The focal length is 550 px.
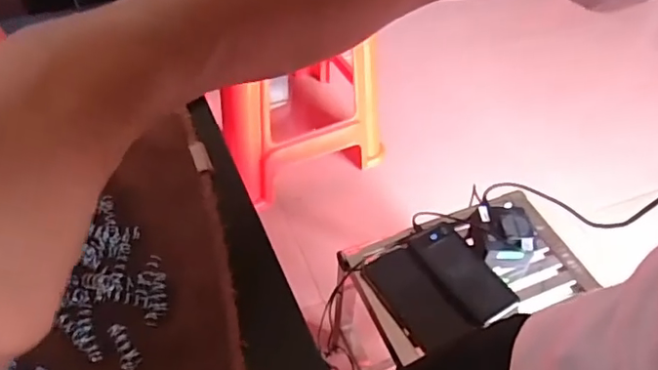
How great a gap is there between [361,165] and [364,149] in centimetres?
4.5

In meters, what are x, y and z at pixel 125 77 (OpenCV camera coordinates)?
(-0.063, -0.033, 0.171)

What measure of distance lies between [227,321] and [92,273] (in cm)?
6.5

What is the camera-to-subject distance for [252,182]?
1.19m

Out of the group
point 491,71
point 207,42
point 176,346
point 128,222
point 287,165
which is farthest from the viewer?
point 287,165

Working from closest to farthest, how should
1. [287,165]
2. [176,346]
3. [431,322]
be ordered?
[176,346]
[431,322]
[287,165]

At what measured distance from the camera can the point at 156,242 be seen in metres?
0.26

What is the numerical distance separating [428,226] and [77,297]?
2.102 feet

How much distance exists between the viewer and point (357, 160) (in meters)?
1.27

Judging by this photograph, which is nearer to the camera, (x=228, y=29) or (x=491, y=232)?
(x=228, y=29)

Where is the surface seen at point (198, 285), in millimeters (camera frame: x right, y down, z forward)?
(-57, 44, 243)

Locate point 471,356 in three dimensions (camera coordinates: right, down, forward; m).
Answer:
(0.116, 0.140, 0.452)

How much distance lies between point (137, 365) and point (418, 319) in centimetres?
53.7

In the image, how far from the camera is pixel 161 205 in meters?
0.27

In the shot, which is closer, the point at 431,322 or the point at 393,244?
the point at 431,322

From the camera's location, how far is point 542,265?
788 mm

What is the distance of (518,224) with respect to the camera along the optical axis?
758 millimetres

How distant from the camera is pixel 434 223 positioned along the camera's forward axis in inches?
32.45

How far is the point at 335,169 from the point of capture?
126.0 centimetres

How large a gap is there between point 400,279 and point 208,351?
550 millimetres

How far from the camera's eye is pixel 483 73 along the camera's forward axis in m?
1.08

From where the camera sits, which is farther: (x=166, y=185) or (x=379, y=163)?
(x=379, y=163)

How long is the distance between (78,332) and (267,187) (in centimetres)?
97.9
